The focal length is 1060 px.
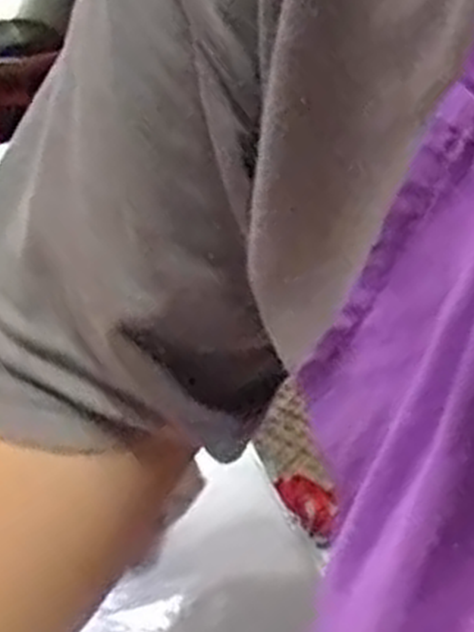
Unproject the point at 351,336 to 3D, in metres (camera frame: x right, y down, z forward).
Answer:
(0.027, 0.005, 0.248)

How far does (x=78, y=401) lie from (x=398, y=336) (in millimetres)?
128

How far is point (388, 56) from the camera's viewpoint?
0.22 m

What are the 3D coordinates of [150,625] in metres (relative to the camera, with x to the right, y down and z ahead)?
(-0.040, 0.143, 0.514)

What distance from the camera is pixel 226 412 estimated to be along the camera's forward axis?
340mm

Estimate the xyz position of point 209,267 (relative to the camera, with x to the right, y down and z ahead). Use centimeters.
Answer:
(-0.8, -1.4, 29.6)

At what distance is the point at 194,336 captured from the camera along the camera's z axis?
31.5 centimetres

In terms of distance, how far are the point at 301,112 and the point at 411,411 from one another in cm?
7.2

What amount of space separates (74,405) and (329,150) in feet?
0.43

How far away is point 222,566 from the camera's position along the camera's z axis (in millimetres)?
528

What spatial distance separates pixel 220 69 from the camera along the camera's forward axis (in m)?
0.25

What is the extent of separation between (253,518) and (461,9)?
374 millimetres

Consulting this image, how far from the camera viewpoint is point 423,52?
0.21m

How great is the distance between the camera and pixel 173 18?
0.845 ft

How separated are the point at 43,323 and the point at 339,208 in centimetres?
11.3

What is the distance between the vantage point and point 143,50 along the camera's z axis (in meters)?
0.26

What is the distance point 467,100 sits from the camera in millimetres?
202

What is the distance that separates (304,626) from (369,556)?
0.30 metres
